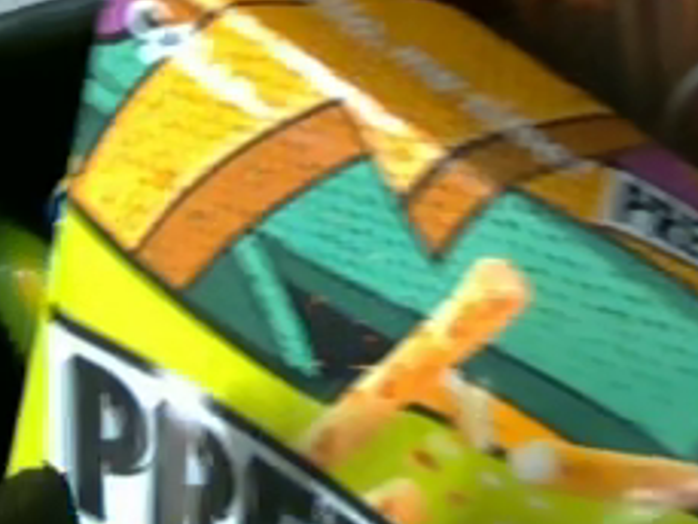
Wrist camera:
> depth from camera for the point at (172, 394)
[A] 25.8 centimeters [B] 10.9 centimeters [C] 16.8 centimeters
B
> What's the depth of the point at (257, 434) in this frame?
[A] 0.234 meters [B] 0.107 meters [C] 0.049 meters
B
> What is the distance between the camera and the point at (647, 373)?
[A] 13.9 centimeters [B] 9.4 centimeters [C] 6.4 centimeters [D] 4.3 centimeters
B
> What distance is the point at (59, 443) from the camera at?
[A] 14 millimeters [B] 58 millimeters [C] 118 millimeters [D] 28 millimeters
C
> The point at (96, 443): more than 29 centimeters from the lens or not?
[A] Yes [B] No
B
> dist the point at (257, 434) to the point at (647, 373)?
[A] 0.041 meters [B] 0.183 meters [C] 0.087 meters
A
